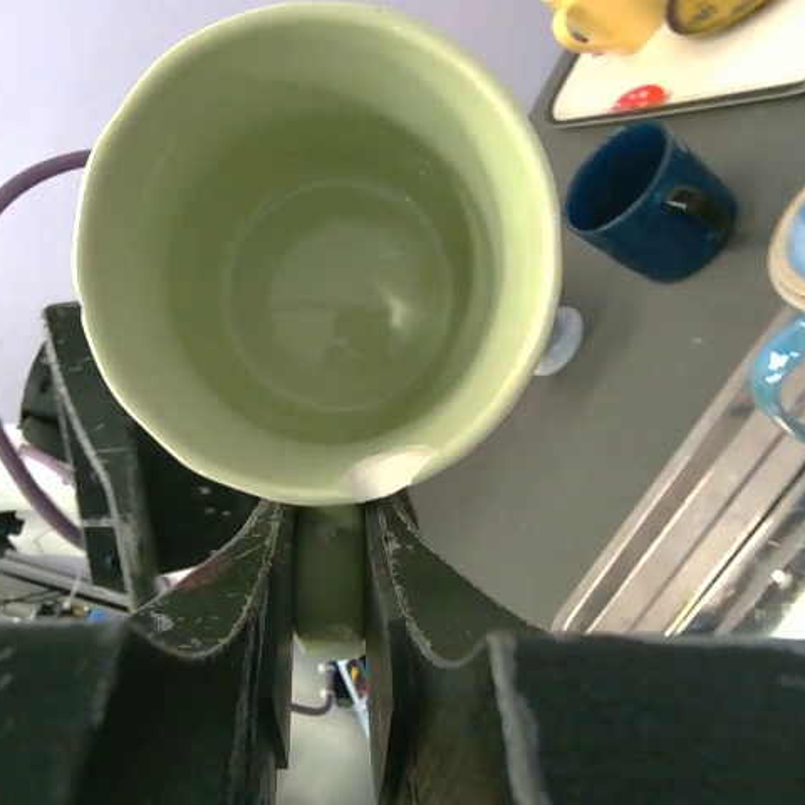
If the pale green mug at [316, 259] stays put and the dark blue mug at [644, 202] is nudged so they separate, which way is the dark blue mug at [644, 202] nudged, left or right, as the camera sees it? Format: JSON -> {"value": "right"}
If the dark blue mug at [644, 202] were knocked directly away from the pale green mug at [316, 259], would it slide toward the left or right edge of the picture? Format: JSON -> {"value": "right"}
